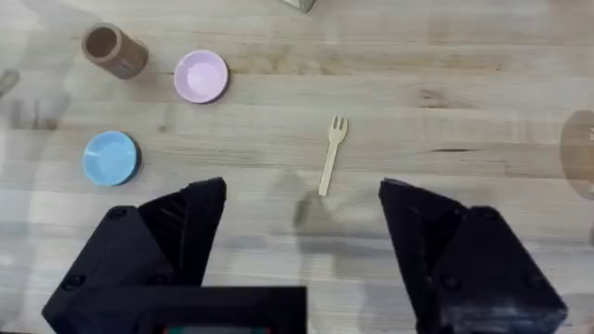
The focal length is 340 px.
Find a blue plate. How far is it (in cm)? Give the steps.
Location: (109, 157)
Edges: (110, 131), (110, 186)
Size in pixels = 186 - 131 = 55 px
Real size ~ 7.9 cm
Distance = focal length * real size / size in pixels = 340 * 7.9 / 55 = 48.8 cm
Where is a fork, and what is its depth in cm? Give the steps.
Location: (339, 126)
Edges: (321, 195), (341, 117)
Size in pixels = sqrt((341 - 321)**2 + (195 - 117)**2) = 81 px
Real size ~ 11.1 cm
Distance = focal length * real size / size in pixels = 340 * 11.1 / 81 = 46.6 cm
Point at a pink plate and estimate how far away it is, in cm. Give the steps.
Location: (200, 77)
Edges: (174, 76), (227, 76)
Size in pixels = 227 - 174 = 53 px
Real size ~ 7.8 cm
Distance = focal length * real size / size in pixels = 340 * 7.8 / 53 = 50.0 cm
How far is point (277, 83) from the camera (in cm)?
48.6
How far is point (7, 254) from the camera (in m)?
0.486
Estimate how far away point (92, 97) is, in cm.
50.7
